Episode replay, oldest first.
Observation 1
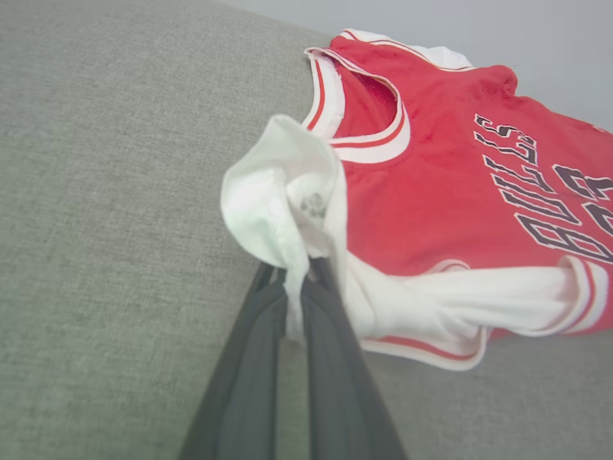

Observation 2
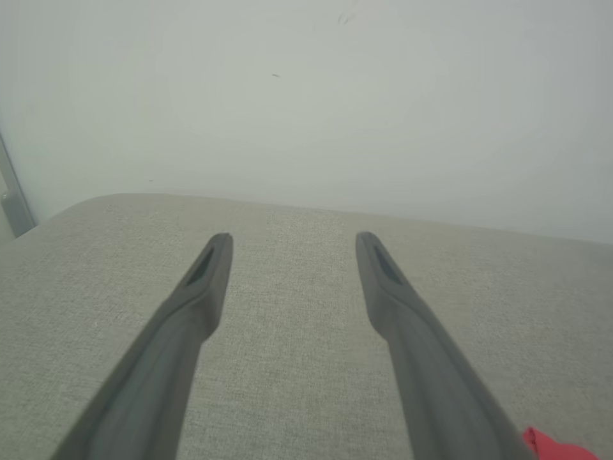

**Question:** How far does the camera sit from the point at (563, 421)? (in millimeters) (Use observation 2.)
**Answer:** 210 millimetres

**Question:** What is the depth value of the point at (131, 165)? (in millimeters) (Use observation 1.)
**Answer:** 158 millimetres

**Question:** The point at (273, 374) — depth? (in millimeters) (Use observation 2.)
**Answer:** 230 millimetres

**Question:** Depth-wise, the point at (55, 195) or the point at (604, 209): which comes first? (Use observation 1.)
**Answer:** The point at (55, 195)

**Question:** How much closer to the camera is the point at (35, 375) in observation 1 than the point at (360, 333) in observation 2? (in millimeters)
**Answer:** 159 millimetres

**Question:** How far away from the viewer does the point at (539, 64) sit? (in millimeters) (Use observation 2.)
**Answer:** 492 millimetres

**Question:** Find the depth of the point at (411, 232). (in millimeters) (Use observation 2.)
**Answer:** 416 millimetres

